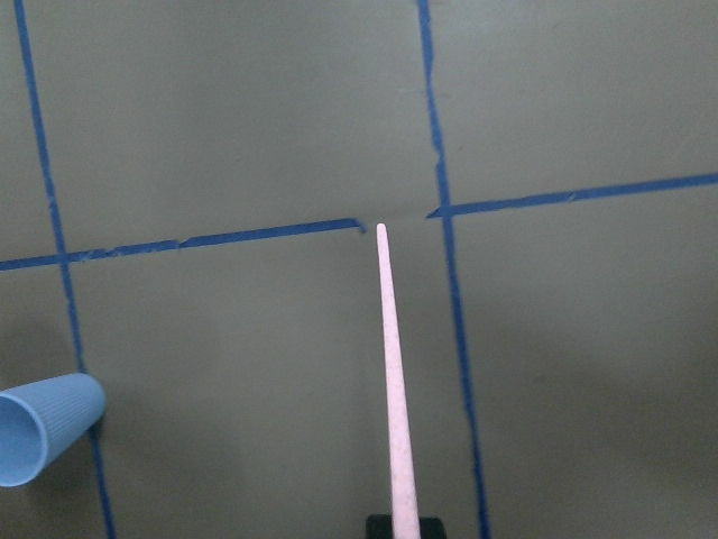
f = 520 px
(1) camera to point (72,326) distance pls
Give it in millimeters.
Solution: 539 mm.
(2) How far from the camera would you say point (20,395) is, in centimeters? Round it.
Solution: Depth: 44 cm.
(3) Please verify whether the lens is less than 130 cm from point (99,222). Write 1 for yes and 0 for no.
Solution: 1
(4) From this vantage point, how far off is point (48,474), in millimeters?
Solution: 556 mm from the camera.
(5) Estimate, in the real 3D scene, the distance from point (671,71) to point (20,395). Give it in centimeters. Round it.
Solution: approx 63 cm
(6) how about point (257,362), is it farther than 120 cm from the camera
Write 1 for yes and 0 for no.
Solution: 0
